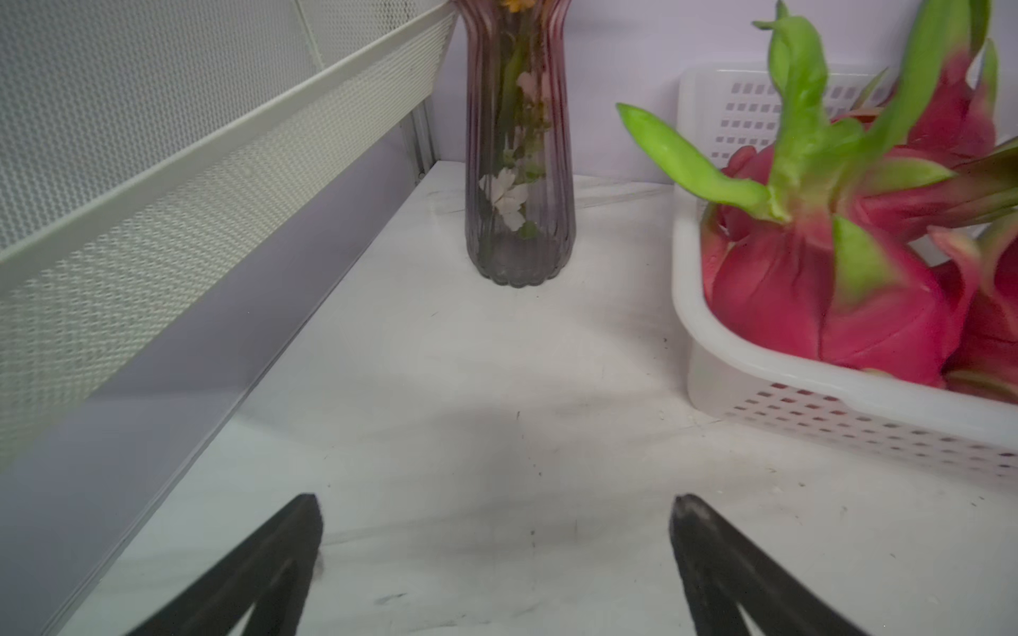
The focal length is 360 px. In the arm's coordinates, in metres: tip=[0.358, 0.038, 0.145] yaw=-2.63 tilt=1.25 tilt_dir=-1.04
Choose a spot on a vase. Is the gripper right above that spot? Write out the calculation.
Vase: pixel (519, 164)
Spot straight below the gripper: (517, 602)
Offset right in the image ≈ 0.013 m
Offset up in the image ≈ 0.222 m
Image right, in the arm's axes = (cos(yaw), sin(yaw)) = (cos(-2.63), sin(-2.63)) = (-0.872, -0.490)
Image up, in the arm's axes = (-sin(yaw), cos(yaw)) = (0.490, -0.872)
Move = offset right × image right + offset up × image up = 0.013 × (-0.872, -0.490) + 0.222 × (0.490, -0.872) = (0.097, -0.200) m
Target = tip + move = (0.358, 0.038) + (0.097, -0.200) = (0.455, -0.162) m
Length of the move = √(0.097² + (-0.200)²) = 0.222 m
Lined up (within 0.02 m)? 0.222 ≥ 0.02, so no
